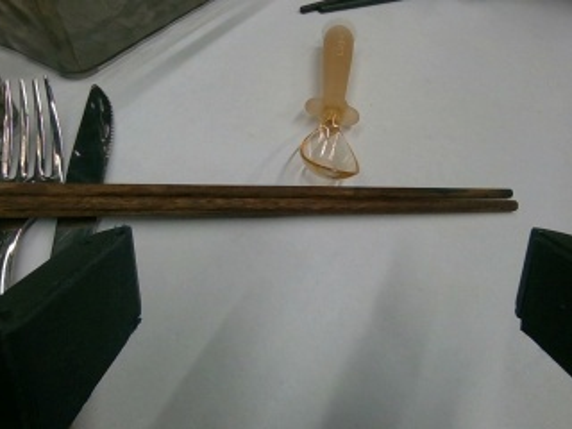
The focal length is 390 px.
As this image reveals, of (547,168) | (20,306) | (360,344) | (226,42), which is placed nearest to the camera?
(20,306)

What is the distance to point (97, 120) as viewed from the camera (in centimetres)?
17.8

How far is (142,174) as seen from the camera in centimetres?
16.4

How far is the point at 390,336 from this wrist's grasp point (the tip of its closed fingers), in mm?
48

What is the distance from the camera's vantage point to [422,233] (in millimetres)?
164

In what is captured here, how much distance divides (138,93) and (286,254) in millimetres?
116

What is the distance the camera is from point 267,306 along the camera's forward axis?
0.445ft

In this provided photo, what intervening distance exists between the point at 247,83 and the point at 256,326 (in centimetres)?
13.7

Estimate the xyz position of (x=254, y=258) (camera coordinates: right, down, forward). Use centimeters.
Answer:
(-1.2, 1.6, 14.7)

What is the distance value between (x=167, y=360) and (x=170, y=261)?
35mm

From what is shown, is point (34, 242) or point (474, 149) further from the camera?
point (474, 149)

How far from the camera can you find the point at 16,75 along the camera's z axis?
0.193m

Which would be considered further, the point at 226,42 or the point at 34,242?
the point at 226,42

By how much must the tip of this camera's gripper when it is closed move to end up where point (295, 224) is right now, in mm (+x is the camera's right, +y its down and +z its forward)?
(-8, -3, 45)

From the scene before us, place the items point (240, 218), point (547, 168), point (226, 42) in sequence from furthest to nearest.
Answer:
point (226, 42)
point (547, 168)
point (240, 218)

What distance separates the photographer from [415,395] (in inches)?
4.85

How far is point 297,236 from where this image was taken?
0.509 feet

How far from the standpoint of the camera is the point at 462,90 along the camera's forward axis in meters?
0.236

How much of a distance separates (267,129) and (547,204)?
0.464ft

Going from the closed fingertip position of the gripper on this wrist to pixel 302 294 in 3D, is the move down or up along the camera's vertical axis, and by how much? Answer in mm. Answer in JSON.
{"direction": "down", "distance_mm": 21}

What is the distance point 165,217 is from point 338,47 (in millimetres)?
143

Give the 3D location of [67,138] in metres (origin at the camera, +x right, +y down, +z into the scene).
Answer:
(-0.096, -0.033, 0.172)

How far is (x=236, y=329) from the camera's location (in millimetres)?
129

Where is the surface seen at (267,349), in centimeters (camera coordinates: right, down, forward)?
(-0.6, 4.4, 12.6)

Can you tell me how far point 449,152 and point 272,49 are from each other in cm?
12.2

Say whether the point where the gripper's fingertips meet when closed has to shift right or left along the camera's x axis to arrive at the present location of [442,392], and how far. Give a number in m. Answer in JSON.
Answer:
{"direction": "right", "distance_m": 0.039}
